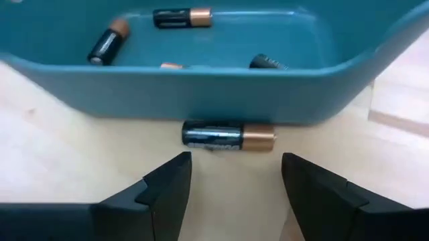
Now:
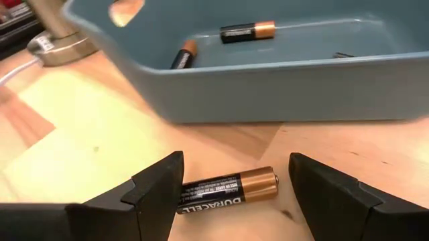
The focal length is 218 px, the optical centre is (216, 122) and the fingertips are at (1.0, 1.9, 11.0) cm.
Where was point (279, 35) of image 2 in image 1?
[216, 23]
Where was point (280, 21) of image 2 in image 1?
[218, 6]
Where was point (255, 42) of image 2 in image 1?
[191, 30]
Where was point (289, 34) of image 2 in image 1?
[226, 24]
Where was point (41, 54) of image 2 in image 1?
out of view
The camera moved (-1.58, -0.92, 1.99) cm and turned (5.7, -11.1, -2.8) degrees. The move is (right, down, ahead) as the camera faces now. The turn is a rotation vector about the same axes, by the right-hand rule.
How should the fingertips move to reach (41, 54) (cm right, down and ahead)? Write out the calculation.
Same point in image 1: out of view, so can't triangulate
Depth ≈ 22.9 cm
Right of the camera ≈ -18.7 cm
Down from the camera ≈ -7.3 cm
From the fingertips = (right, down, depth) - fingertips = (-18.7, -7.3, 22.9) - (1.0, 1.9, 11.0) = (-19.7, -9.2, 11.9) cm
Would closing now pinch that exact spot? no
